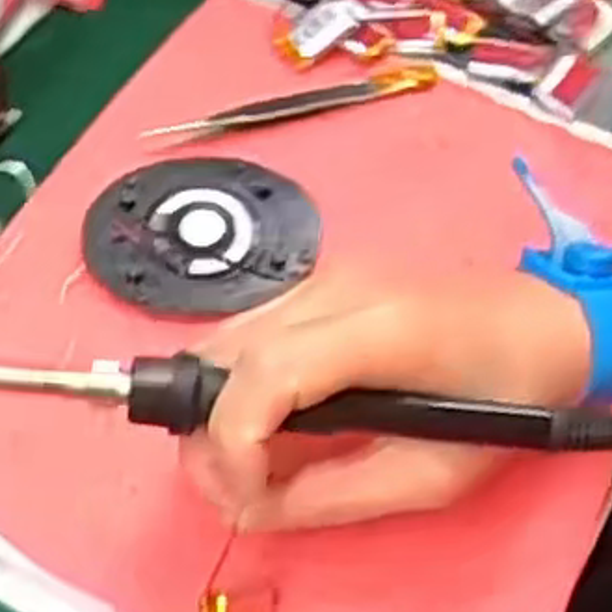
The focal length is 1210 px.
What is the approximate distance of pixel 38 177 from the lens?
0.477m

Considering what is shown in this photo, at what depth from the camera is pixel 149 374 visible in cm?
33.0

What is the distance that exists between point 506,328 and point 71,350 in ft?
0.511

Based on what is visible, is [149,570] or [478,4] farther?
[478,4]

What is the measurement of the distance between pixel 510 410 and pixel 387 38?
8.89 inches

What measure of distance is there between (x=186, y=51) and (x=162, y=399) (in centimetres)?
21.4

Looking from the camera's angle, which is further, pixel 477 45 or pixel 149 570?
pixel 477 45

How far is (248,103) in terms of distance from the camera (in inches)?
19.13

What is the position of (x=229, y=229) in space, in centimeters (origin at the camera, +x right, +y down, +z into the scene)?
(-2.9, -2.8, 45.0)

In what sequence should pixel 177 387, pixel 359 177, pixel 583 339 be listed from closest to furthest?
1. pixel 177 387
2. pixel 583 339
3. pixel 359 177

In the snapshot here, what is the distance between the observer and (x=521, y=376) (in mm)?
365

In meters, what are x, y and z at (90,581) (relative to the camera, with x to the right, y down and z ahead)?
(-0.070, 0.089, 0.393)

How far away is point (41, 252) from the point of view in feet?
1.442

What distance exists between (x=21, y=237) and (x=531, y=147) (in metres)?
0.209

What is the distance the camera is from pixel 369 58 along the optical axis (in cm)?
51.1

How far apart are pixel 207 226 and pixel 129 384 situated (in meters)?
0.131

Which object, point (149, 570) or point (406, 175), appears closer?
point (149, 570)

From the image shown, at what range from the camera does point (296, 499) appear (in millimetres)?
347

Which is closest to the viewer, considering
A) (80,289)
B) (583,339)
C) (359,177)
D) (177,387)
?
(177,387)

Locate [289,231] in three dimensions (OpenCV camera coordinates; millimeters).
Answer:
(-6, -28, 455)

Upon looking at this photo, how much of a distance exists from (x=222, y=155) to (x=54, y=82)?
3.53 inches

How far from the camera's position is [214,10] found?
0.518 meters

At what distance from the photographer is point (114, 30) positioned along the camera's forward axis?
539 millimetres
